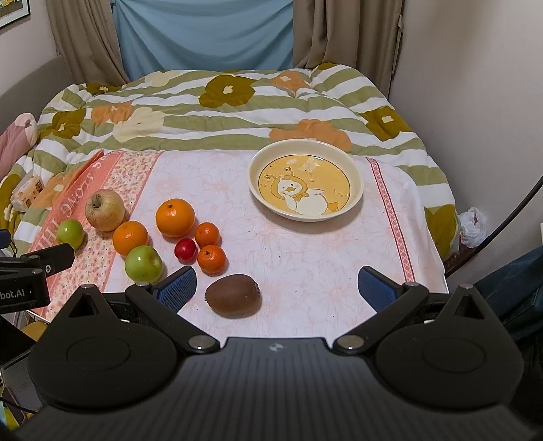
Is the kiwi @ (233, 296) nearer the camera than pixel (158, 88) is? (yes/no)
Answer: Yes.
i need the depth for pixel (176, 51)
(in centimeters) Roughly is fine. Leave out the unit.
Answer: 131
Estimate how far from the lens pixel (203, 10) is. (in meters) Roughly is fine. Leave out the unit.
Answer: 1.13
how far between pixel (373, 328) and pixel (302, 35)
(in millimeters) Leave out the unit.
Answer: 1463
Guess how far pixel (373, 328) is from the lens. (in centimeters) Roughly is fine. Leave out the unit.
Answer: 6
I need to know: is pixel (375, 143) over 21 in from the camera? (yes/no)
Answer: Yes.
